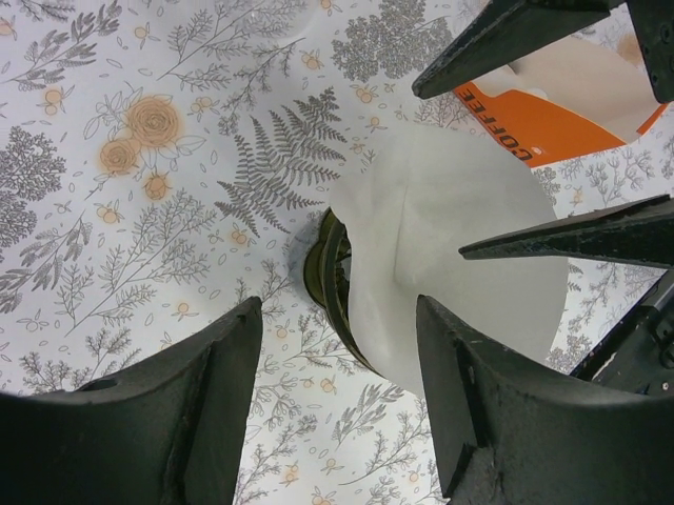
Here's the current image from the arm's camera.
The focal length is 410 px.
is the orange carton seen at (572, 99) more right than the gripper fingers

yes

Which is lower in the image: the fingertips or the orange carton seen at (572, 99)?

the fingertips

